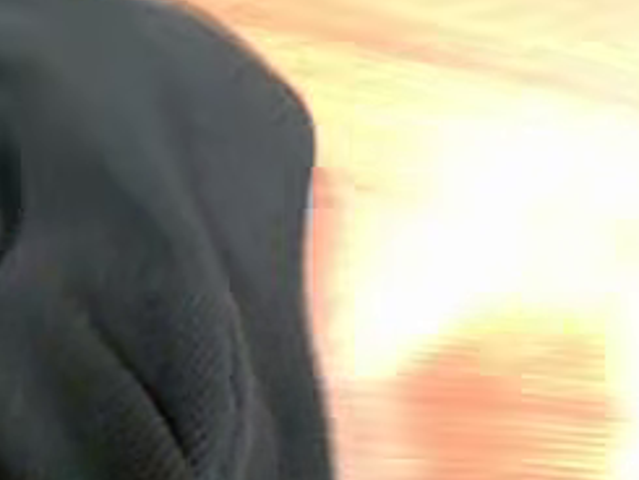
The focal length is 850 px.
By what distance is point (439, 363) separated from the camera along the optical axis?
260 mm

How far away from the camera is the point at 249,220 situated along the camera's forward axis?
9.27 inches

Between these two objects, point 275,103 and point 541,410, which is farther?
point 541,410

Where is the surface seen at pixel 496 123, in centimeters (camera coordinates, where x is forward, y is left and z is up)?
(28.2, -5.5, 3.7)

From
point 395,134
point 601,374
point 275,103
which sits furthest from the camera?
point 601,374

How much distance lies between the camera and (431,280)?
0.263 m

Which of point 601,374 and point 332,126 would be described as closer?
point 332,126

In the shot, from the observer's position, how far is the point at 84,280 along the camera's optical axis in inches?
7.54

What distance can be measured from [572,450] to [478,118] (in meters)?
0.108

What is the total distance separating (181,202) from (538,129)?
0.436 ft

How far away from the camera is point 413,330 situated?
0.845 ft

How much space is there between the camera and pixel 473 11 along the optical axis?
11.17 inches

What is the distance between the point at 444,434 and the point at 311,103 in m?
0.105

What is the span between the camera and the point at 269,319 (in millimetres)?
233

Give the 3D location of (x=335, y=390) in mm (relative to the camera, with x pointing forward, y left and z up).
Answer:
(244, -4, -43)

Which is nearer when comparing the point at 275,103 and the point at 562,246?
the point at 275,103

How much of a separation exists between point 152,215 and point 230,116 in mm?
48

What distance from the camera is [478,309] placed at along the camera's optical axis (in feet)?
0.883

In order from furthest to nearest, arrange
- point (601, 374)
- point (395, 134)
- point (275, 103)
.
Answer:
point (601, 374), point (395, 134), point (275, 103)

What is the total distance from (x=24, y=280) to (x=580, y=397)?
0.180 meters

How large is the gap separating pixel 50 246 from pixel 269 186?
0.226 feet

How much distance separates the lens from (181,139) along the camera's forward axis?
0.744 ft

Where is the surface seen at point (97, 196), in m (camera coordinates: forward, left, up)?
(0.202, 0.054, 0.011)
